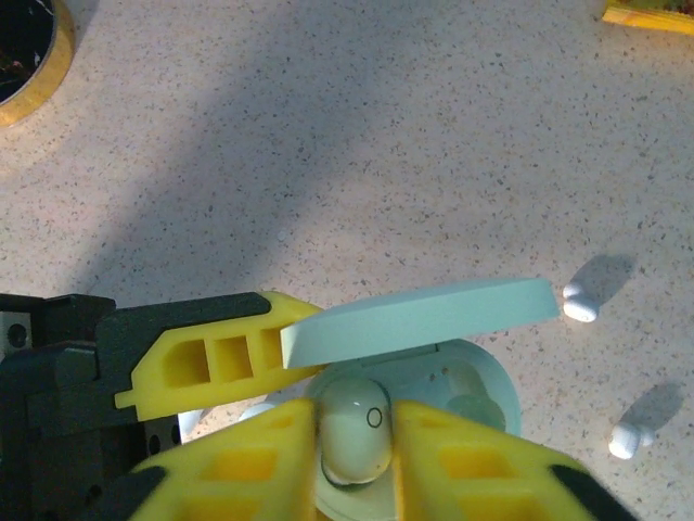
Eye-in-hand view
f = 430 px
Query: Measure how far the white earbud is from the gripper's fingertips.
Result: Approximately 0.1 inches
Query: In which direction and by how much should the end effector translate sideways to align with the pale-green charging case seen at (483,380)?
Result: Right: 1.3 inches
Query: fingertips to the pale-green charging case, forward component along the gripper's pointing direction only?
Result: Approximately 0.6 inches
